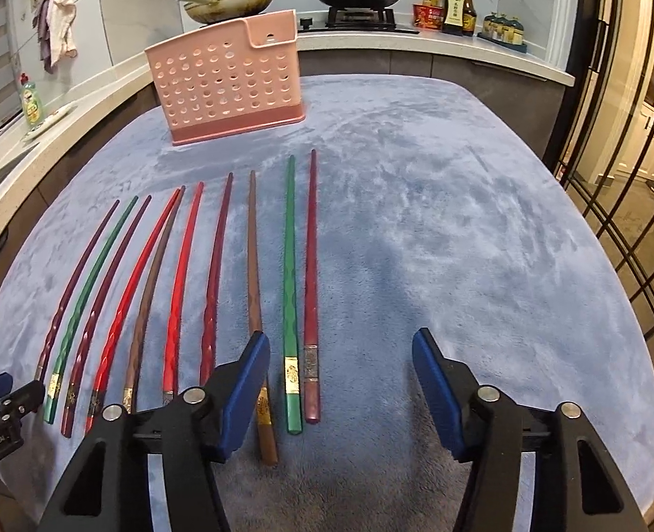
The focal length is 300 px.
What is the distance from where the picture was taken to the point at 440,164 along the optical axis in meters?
0.255

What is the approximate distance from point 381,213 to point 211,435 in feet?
0.610

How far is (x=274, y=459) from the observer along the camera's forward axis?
116 mm

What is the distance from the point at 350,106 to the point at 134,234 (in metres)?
0.308

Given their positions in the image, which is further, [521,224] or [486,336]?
[521,224]

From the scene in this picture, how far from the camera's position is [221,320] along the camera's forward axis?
0.169 meters

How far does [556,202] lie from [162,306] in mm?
342

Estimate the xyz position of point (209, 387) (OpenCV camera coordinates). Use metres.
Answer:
(-0.037, 0.037, 0.082)

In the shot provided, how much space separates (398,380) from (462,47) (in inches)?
33.49

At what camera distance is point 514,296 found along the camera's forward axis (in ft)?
0.527

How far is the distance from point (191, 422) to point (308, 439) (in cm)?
7.6

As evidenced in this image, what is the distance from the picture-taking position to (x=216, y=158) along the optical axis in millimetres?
295

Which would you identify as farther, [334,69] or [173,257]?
[334,69]

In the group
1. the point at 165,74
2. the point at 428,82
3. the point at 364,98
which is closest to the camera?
the point at 165,74

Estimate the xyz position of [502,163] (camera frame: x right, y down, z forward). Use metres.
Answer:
(0.182, -0.106, 0.258)

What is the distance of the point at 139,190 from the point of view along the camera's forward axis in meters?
0.277

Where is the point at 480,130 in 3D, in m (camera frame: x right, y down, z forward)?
(0.192, -0.171, 0.310)

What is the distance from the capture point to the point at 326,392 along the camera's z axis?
5.44 inches

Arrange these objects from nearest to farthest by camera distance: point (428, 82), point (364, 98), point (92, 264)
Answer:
point (92, 264)
point (364, 98)
point (428, 82)

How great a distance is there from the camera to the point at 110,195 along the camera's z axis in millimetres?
282

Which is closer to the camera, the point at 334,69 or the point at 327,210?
the point at 327,210

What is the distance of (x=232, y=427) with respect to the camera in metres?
0.070
